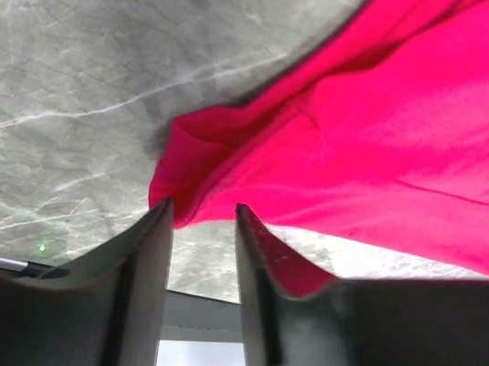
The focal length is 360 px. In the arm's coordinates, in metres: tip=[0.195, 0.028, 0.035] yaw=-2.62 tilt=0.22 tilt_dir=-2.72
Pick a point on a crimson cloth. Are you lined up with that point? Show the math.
Crimson cloth: at (377, 146)
Going straight down, the gripper lands at: (195, 169)
Error right in the image ≈ 0.091 m
Error up in the image ≈ -0.003 m
Image right, in the arm's axes = (cos(yaw), sin(yaw)) = (cos(-2.62), sin(-2.62)) = (-0.867, -0.498)
Image up, in the arm's axes = (-sin(yaw), cos(yaw)) = (0.498, -0.867)
Move = error right × image right + error up × image up = 0.091 × (-0.867, -0.498) + (-0.003) × (0.498, -0.867) = (-0.080, -0.043) m
Goal = tip + move = (0.195, 0.028) + (-0.080, -0.043) = (0.115, -0.015) m
Distance to move = √((-0.080)² + (-0.043)²) = 0.091 m
Lined up (within 0.02 m)? 0.091 ≥ 0.02, so no
